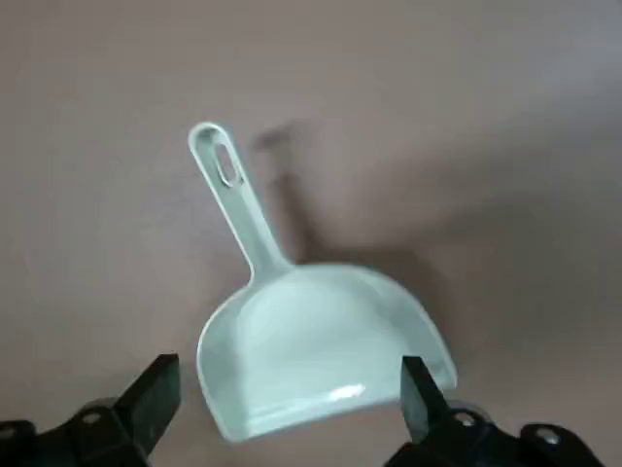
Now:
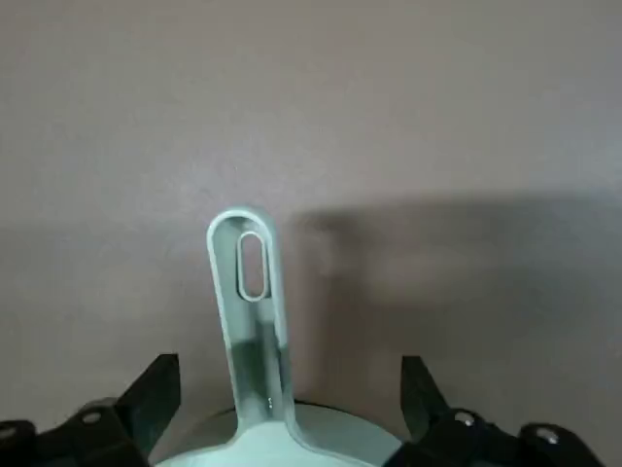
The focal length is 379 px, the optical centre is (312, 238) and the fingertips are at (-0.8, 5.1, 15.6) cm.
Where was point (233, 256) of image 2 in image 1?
[211, 157]
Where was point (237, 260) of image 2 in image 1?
[214, 161]
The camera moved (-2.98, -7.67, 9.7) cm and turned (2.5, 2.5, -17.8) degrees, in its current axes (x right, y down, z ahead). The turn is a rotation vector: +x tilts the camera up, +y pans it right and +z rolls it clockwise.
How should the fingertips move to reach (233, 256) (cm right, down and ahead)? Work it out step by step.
Same point in image 1: (211, 157)
Lens distortion: small
Without the rotation = (211, 157) rotated by (-2.5, -2.5, 17.8) degrees = (222, 144)
Shift in y = 144 - 256 = -112 px
Pixels from centre = 144 - 238 = -94 px
Depth = (focal length × move down - pixels from centre × move ahead) / shift = (379 × (-7.67) - (-94) × 9.7) / (-112) = (-2906.93 - (-911.8)) / (-112) = -1995.13 / (-112) = 17.8 cm
Right of the camera = (x - centre x) × depth / focal length = (233 - 312) × 17.8 / 379 = -3.7 cm
Down from the camera = (y - centre y) × depth / focal length = (256 - 238) × 17.8 / 379 = 0.8 cm
Offset = (right, down, depth) - fingertips = (-3.7, 0.8, 17.8) - (-0.8, 5.1, 15.6) = (-2.9, -4.3, 2.2) cm
Between the fingers? no
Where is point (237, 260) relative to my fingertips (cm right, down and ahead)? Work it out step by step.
Same point in image 1: (214, 161)
Lens distortion: small
Without the rotation = (214, 161) rotated by (-2.5, -2.5, 17.8) degrees = (223, 148)
Shift in y = 148 - 260 = -112 px
Pixels from centre = 148 - 238 = -90 px
Depth = (focal length × move down - pixels from centre × move ahead) / shift = (379 × (-7.67) - (-90) × 9.7) / (-112) = (-2906.93 - (-873)) / (-112) = -2033.93 / (-112) = 18.2 cm
Right of the camera = (x - centre x) × depth / focal length = (237 - 312) × 18.2 / 379 = -3.6 cm
Down from the camera = (y - centre y) × depth / focal length = (260 - 238) × 18.2 / 379 = 1.1 cm
Offset = (right, down, depth) - fingertips = (-3.6, 1.1, 18.2) - (-0.8, 5.1, 15.6) = (-2.8, -4.0, 2.6) cm
Between the fingers? no
